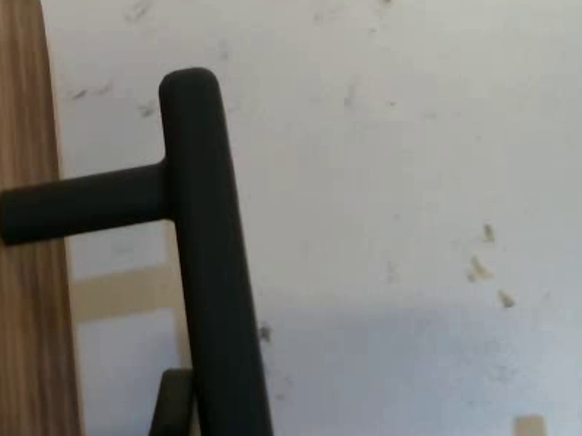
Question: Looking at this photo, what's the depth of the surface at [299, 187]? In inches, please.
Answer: 10.7 inches

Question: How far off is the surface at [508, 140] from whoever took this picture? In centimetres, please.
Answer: 26.9 centimetres

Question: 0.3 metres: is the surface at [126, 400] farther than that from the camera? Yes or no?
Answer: No

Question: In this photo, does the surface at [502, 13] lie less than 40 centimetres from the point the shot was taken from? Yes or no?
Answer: Yes

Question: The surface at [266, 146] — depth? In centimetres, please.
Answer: 27.7 centimetres

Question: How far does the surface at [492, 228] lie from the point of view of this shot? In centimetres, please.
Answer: 26.1 centimetres

